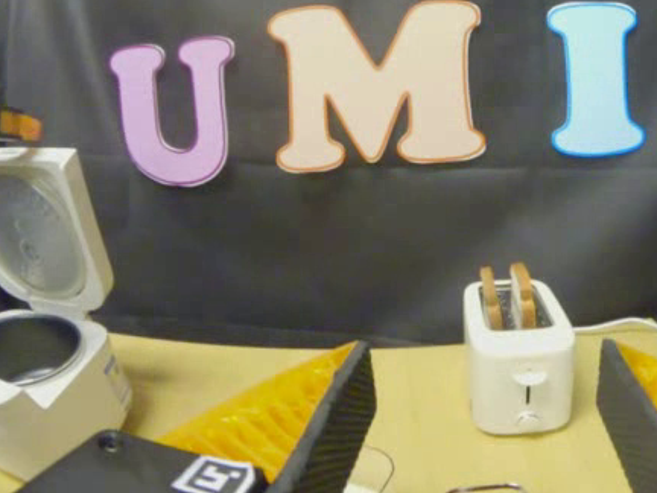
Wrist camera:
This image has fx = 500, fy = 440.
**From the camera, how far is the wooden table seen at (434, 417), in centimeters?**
63 centimeters

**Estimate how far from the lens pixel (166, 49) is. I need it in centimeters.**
81 centimeters

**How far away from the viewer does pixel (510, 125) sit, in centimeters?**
74 centimeters

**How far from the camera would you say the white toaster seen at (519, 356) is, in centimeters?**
50 centimeters

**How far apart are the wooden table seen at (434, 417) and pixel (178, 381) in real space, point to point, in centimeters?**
42 centimeters

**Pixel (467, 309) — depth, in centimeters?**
62 centimeters

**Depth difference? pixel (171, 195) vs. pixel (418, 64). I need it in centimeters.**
16 centimeters

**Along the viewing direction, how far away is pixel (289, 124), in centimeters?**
82 centimeters

